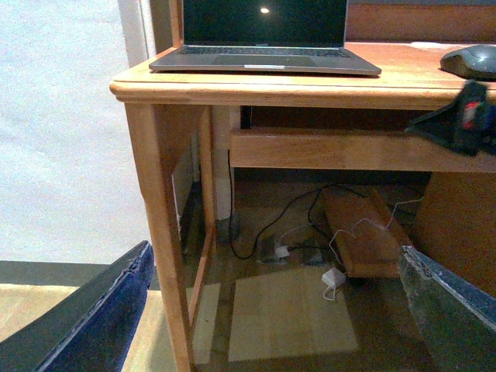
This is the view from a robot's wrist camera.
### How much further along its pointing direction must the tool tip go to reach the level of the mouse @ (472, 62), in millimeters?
About 344 millimeters

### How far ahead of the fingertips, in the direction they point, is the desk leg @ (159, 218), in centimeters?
About 32.1 centimeters

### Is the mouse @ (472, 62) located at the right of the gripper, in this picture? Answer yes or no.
Yes

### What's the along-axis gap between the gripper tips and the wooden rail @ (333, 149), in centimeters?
About 28.2 centimeters

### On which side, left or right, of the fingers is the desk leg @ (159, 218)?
Left

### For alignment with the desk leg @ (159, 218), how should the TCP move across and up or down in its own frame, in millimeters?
147 millimeters left, 211 millimeters down

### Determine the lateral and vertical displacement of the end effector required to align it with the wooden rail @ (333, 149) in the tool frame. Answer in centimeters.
9.9 centimeters right, 8.0 centimeters down

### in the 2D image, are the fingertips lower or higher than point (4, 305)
Higher

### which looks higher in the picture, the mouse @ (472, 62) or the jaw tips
The mouse @ (472, 62)

